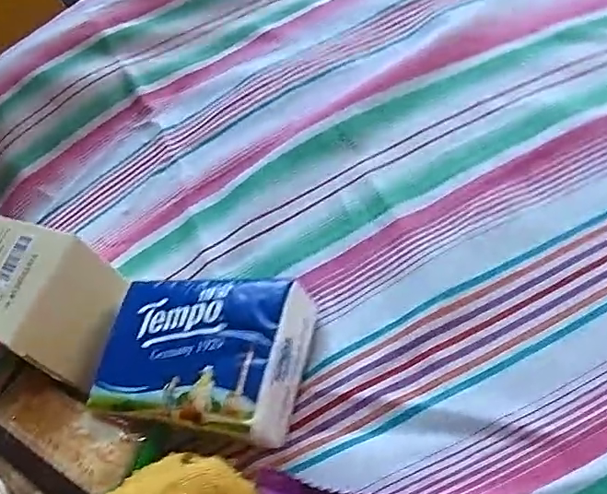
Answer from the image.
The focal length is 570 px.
The surface at (x=566, y=83) sits 22.5 cm from the camera.
In camera coordinates, the surface at (x=513, y=322) has a depth of 17.3 cm.
From the viewpoint of this photo, the surface at (x=589, y=400) is 14.7 cm away.
The Euclidean distance from the surface at (x=513, y=322) to the surface at (x=589, y=400) measures 3.6 cm.
From the camera's viewpoint, the farther of the surface at (x=342, y=306) and the surface at (x=315, y=464) is the surface at (x=342, y=306).
The distance between the lens and the surface at (x=415, y=36) is 27.8 cm.
The Euclidean distance from the surface at (x=415, y=36) to the surface at (x=566, y=83) measures 8.4 cm.
The surface at (x=154, y=381) is at a depth of 18.2 cm.
